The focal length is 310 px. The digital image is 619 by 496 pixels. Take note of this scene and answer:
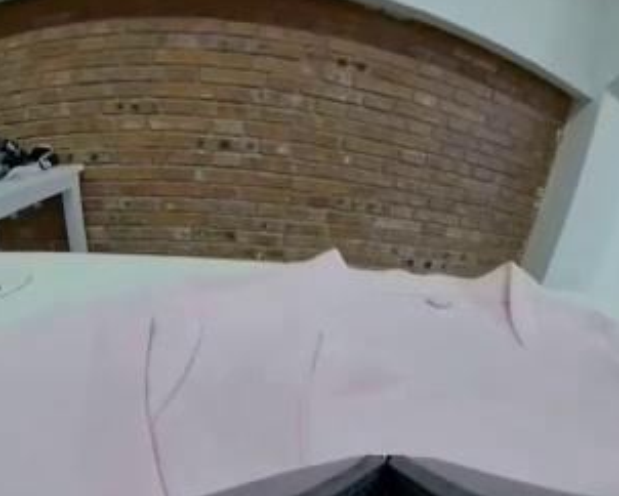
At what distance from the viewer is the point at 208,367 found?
16.7cm

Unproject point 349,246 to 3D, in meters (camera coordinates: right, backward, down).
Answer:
(0.171, -1.349, -0.007)

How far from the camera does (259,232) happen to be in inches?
50.86

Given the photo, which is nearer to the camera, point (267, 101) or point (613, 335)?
point (613, 335)

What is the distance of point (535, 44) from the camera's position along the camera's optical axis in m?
0.979

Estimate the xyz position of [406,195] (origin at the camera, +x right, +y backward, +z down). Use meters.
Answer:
(0.409, -1.295, -0.234)

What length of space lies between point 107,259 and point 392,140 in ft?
3.745

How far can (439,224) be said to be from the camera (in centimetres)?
135.4

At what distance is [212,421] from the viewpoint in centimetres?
13.2

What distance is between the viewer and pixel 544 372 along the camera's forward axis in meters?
0.173

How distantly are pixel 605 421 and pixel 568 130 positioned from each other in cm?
168.8

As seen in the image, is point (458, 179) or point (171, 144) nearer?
point (171, 144)

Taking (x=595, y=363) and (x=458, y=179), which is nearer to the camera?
(x=595, y=363)

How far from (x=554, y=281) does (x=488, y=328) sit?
5.052 ft

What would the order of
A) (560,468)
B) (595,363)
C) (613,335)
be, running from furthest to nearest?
(613,335) > (595,363) > (560,468)

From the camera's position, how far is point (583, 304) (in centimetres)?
32.3

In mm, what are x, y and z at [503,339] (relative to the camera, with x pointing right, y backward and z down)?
(163, -219, 74)

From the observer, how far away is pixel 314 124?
1.176m

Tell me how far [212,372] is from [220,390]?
0.64 inches

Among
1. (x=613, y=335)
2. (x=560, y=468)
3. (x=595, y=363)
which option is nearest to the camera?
(x=560, y=468)

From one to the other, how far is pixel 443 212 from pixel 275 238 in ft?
2.476

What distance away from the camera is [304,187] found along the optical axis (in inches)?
49.19

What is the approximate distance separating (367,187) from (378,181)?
0.162 feet
